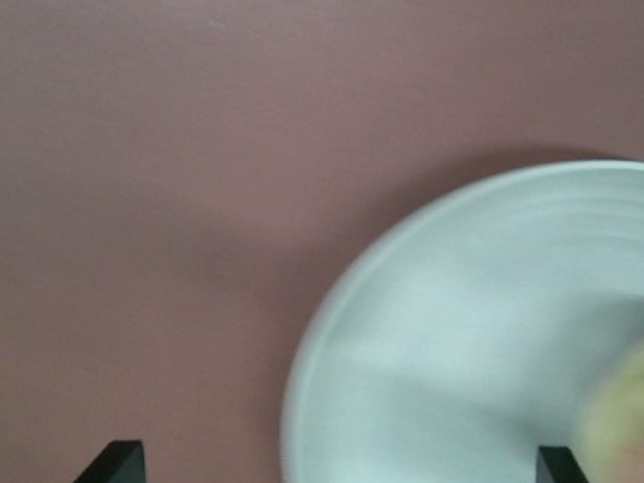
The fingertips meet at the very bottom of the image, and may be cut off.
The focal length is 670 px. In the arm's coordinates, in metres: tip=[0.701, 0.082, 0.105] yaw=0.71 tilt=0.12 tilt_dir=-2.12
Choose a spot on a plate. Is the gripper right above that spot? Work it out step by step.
Plate: at (456, 351)
Where the gripper would land: (386, 336)
Error right in the image ≈ 0.028 m
Error up in the image ≈ -0.008 m
Image right, in the arm's axes = (cos(yaw), sin(yaw)) = (cos(0.71), sin(0.71)) = (0.758, 0.652)
Image up, in the arm's axes = (-sin(yaw), cos(yaw)) = (-0.652, 0.758)
Move = error right × image right + error up × image up = 0.028 × (0.758, 0.652) + (-0.008) × (-0.652, 0.758) = (0.026, 0.012) m
New position = tip + move = (0.701, 0.082) + (0.026, 0.012) = (0.727, 0.094) m
Length of the move = √(0.026² + 0.012²) = 0.029 m
Lined up (within 0.02 m)? 0.029 ≥ 0.02, so no
